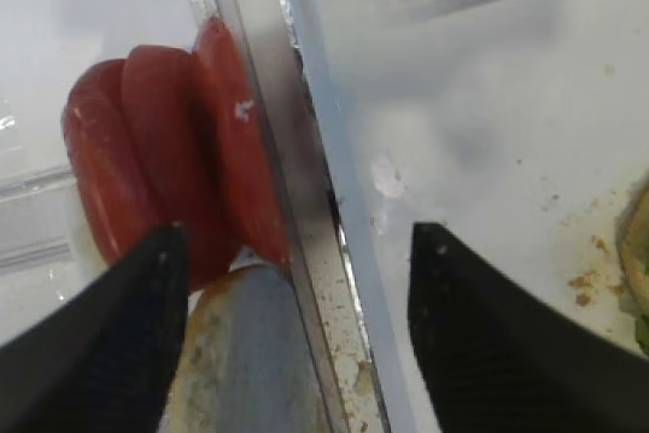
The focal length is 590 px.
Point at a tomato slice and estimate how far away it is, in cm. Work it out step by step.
Position in the image: (251, 206)
Endpoints: (210, 19), (263, 256)
Size in the image = √((263 − 210)² + (256 − 19)²) = 243 px
True size ≈ 7.2 cm
Distance from the camera = focal length × true size ÷ size in the image = 590 × 7.2 ÷ 243 = 17.5 cm
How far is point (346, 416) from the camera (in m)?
0.242
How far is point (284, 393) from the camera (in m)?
0.194
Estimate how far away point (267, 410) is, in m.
0.182
